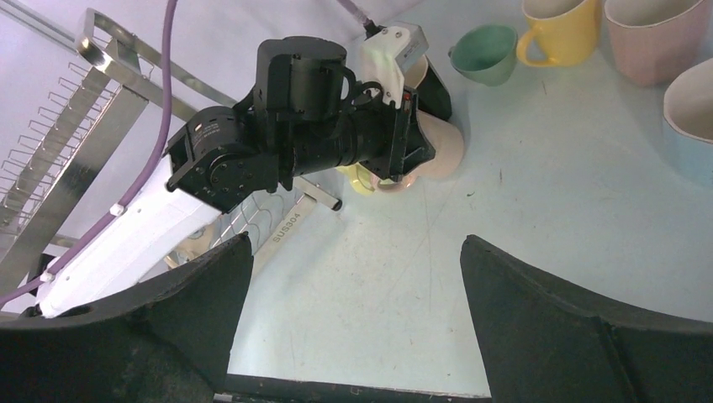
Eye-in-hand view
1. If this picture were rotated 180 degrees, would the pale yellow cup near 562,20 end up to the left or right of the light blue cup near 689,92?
Right
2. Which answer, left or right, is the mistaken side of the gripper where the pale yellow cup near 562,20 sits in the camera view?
Left
